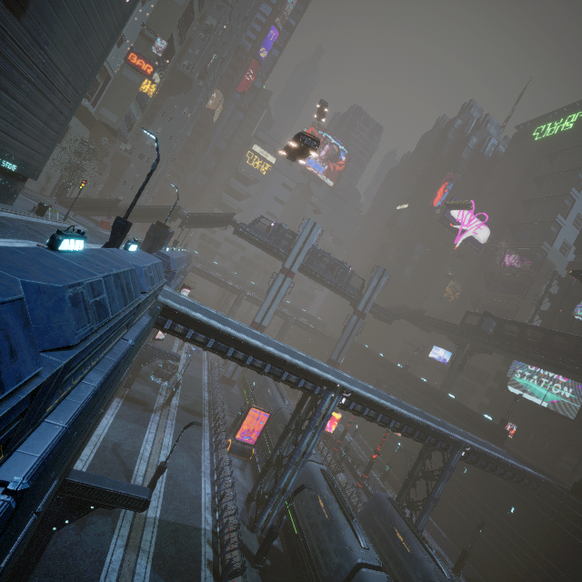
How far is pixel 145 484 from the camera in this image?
19.5 meters

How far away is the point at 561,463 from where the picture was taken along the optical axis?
36906 millimetres

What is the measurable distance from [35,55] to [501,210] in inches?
3263

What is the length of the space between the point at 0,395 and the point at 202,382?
39018mm

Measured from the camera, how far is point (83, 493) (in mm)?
11945

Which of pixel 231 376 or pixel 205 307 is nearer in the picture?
pixel 205 307

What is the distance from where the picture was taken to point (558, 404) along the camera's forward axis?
39.2 metres

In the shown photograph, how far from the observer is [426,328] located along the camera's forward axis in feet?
187

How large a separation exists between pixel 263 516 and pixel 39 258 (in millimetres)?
22390

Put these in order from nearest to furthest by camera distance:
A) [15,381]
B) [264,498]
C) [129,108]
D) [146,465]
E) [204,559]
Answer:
[15,381]
[204,559]
[146,465]
[264,498]
[129,108]

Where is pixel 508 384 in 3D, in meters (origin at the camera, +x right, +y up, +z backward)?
(34.03, -14.56, -45.47)

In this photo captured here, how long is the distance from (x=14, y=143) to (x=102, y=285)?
57.3ft

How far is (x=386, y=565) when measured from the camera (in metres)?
21.4

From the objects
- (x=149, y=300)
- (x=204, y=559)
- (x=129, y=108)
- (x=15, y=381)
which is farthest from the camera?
(x=129, y=108)

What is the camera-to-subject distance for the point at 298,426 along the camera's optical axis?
21.4 metres

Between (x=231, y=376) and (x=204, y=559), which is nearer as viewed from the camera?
(x=204, y=559)

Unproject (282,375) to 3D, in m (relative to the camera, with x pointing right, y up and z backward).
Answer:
(-0.57, -5.57, -19.27)

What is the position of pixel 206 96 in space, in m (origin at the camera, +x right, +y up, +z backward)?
(-17.99, 41.51, -62.22)

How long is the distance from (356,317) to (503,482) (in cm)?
2579

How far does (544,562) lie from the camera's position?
26438 millimetres

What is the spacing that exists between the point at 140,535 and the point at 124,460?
18.5 feet

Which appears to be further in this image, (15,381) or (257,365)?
(257,365)

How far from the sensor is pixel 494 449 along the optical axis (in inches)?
1122
